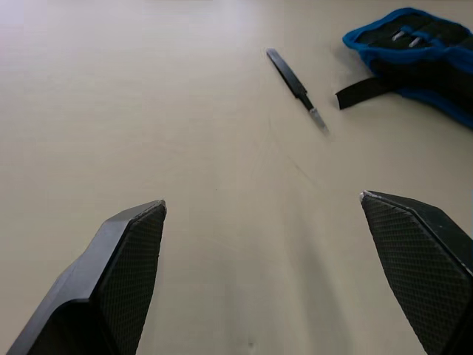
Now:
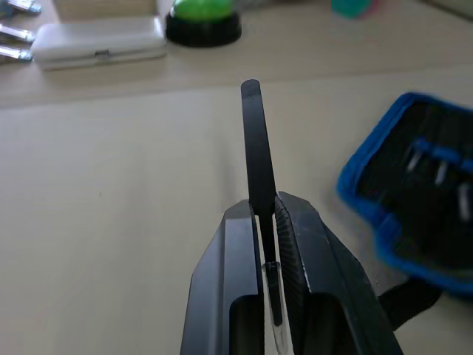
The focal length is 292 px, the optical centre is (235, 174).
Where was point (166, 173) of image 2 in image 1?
[230, 45]
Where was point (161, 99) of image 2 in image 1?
[224, 9]
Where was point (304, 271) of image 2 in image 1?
on the gripper
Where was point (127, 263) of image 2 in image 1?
[209, 79]
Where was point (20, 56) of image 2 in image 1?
out of view
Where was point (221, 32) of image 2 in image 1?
out of view
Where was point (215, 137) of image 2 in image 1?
[263, 31]
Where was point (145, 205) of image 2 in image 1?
[218, 57]
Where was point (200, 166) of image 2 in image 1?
[253, 44]
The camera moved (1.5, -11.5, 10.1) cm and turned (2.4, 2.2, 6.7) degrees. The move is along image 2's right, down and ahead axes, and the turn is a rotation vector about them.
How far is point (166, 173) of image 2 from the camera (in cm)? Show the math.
Same point in image 1: (230, 45)
Lens distortion: small
Without the rotation = (230, 45) rotated by (-2.4, -2.2, -6.7) degrees = (205, 61)
Shift in y = 61 - 173 = -112 px
Pixels from centre = 61 - 174 = -113 px
Depth = (focal length × move down - pixels from centre × move ahead) / shift = (292 × (-11.5) - (-113) × 10.1) / (-112) = (-3358 - (-1141.3)) / (-112) = -2216.7 / (-112) = 19.8 cm
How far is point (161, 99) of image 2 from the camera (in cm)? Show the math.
Same point in image 1: (224, 9)
Lens distortion: small
Without the rotation = (224, 9) rotated by (-2.4, -2.2, -6.7) degrees = (195, 27)
Shift in y = 27 - 99 = -72 px
Pixels from centre = 27 - 174 = -147 px
Depth = (focal length × move down - pixels from centre × move ahead) / shift = (292 × (-11.5) - (-147) × 10.1) / (-72) = (-3358 - (-1484.7)) / (-72) = -1873.3 / (-72) = 26.0 cm
